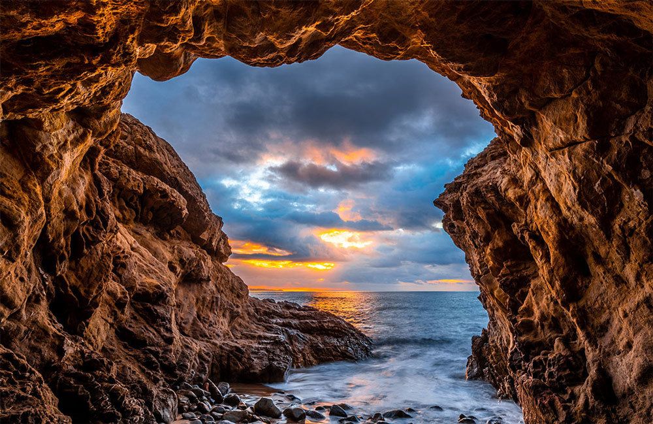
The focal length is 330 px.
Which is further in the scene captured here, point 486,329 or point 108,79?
point 486,329

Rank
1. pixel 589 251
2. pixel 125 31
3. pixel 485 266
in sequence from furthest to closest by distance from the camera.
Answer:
1. pixel 485 266
2. pixel 589 251
3. pixel 125 31

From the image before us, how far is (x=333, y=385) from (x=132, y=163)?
11423mm

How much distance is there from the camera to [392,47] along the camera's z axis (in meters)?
6.64

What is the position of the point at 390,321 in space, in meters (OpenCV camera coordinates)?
(8.21, 14.07, 42.31)

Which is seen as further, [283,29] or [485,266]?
[485,266]

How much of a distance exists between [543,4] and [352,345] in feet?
58.9

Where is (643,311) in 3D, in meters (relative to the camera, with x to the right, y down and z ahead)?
(5.03, 1.58, 5.21)

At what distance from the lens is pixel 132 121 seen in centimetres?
1284

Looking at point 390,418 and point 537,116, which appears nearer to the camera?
point 537,116

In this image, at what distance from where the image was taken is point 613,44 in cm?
499

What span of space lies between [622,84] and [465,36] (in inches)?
99.3

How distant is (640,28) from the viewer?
15.0 ft

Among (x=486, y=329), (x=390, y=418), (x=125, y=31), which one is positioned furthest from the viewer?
(x=486, y=329)

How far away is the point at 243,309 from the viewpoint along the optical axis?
54.5 ft

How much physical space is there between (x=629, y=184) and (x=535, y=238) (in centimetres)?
281

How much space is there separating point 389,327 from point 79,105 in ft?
113

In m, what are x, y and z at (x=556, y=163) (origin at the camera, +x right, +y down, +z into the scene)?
(4.41, -0.93, 6.29)

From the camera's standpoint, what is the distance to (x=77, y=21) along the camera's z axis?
134 inches

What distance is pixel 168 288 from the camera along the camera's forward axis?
1009cm

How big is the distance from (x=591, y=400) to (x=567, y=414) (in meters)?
0.69

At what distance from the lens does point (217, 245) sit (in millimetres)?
15883

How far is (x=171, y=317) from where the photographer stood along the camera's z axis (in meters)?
9.82
